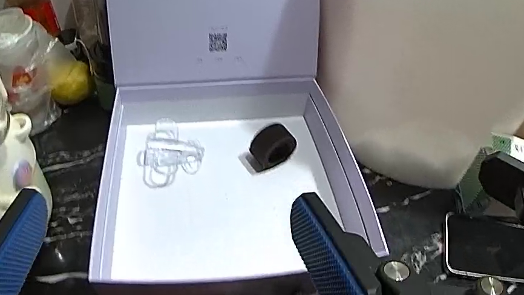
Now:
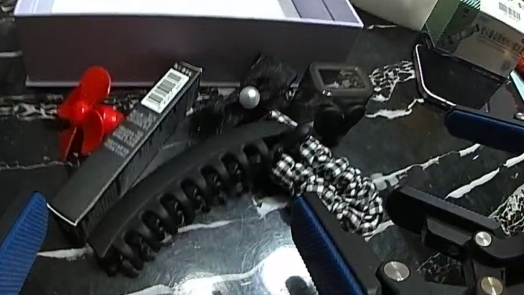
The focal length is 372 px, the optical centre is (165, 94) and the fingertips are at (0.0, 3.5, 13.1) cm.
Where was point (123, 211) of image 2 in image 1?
out of view
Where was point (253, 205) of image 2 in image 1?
out of view
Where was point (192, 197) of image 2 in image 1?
out of view
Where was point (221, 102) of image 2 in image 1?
out of view
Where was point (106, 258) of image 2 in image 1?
out of view
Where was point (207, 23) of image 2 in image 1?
[250, 281]
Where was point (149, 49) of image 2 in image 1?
[203, 292]
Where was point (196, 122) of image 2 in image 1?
out of view
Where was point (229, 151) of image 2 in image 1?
out of view
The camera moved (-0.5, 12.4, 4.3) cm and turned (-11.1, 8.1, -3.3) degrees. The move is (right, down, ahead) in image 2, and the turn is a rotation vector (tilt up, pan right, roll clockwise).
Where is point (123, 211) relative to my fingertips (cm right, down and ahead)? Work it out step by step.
Match in image 1: out of view, so can't triangulate
Depth by eye: about 16.6 cm
Right of the camera: about -1.9 cm
Down from the camera: about 5.4 cm
Offset = (right, down, depth) - fingertips = (-1.9, 5.4, 16.6) - (0.0, 3.5, 13.1) = (-1.9, 1.9, 3.5) cm
Between the fingers? no
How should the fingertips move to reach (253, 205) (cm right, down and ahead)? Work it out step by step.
Match in image 1: out of view, so can't triangulate
Depth by eye: about 19.7 cm
Right of the camera: about 4.9 cm
Down from the camera: about 6.2 cm
Offset = (right, down, depth) - fingertips = (4.9, 6.2, 19.7) - (0.0, 3.5, 13.1) = (4.9, 2.7, 6.6) cm
Between the fingers? no
